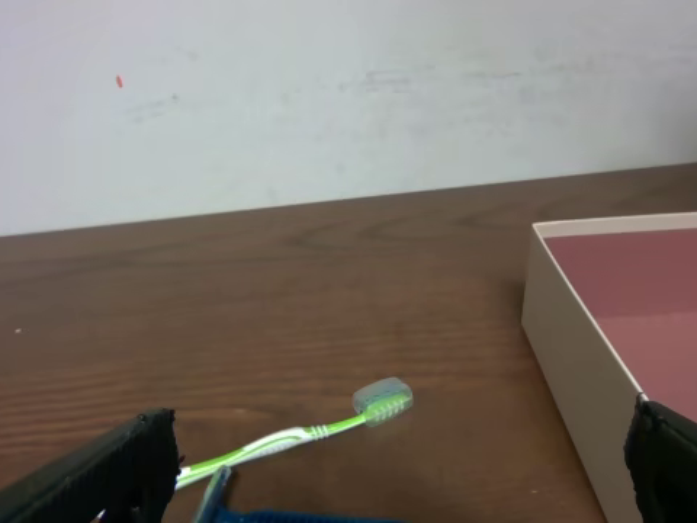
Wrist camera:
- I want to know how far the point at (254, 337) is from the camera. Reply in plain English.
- About 15.8in.
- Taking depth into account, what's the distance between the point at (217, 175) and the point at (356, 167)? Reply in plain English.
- The distance is about 6.8in.
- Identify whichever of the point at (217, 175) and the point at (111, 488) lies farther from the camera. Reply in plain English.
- That's the point at (217, 175).
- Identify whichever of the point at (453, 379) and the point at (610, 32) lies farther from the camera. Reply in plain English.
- the point at (610, 32)
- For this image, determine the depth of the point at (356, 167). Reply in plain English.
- Somewhere near 23.9in.
